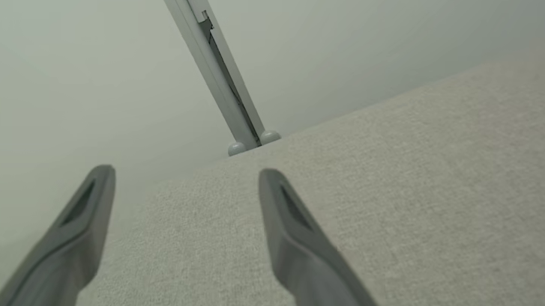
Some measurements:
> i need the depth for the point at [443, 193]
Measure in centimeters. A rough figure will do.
27 cm
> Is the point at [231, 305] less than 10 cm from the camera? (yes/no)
No
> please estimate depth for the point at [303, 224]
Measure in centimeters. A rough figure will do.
9 cm
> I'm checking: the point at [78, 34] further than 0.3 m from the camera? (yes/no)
Yes
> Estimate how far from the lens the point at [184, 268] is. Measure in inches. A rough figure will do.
11 in
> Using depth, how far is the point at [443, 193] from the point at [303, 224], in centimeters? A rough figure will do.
21 cm
